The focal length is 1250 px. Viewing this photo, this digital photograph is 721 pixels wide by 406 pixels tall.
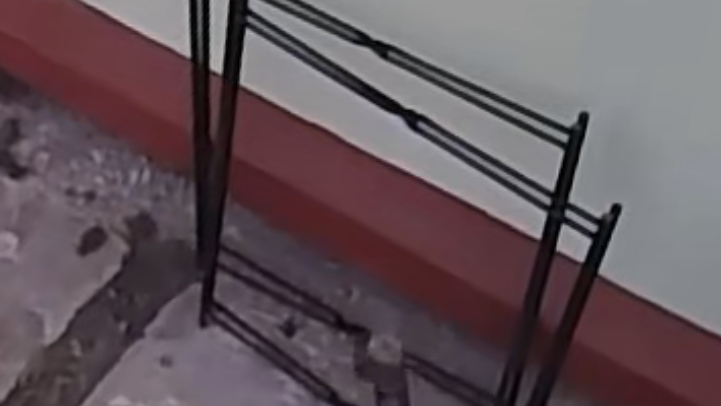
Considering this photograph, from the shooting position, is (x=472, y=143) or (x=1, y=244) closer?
(x=472, y=143)

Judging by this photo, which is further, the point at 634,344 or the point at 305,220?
the point at 305,220

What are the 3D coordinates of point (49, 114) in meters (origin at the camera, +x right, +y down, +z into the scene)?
(-0.429, -0.123, 1.748)

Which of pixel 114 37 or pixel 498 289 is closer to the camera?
pixel 498 289

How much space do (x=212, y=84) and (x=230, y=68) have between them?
0.119m

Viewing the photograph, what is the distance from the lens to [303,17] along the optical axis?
1.263 meters

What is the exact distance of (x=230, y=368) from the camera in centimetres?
158.1

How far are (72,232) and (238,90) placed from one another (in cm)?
35.3

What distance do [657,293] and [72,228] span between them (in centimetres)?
80.3

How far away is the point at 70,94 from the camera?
5.362ft

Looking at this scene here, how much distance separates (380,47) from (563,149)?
0.208 meters

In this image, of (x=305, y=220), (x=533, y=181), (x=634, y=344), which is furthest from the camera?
(x=305, y=220)

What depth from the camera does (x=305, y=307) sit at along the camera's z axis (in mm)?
1626

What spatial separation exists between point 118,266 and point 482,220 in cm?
52.6

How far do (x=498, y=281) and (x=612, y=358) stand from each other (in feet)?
0.499

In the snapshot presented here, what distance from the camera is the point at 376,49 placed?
1241 mm

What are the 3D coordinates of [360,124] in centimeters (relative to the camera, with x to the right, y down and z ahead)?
(0.0, -8.1, 129.5)

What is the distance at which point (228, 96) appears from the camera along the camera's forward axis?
1525 mm

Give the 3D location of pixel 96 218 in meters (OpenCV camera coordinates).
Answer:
(-0.356, 0.020, 1.707)

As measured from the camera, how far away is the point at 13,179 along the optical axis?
68.55 inches

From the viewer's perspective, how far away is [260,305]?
1.623 metres

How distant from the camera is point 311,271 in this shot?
5.398 ft

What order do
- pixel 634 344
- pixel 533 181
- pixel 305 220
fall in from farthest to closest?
pixel 305 220 → pixel 634 344 → pixel 533 181
